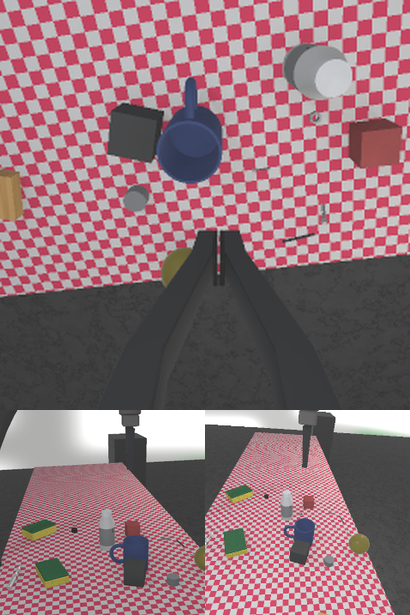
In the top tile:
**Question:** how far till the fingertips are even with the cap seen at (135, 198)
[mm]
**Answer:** Roughly 246 mm

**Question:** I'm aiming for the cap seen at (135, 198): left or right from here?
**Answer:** Left

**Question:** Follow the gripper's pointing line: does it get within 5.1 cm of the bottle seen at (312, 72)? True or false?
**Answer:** False

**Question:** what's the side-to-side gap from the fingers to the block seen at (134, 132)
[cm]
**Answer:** Left 9.1 cm

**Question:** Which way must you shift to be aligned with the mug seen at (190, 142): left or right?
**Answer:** Left

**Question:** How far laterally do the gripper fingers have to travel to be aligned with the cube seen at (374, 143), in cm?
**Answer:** Right 17.2 cm

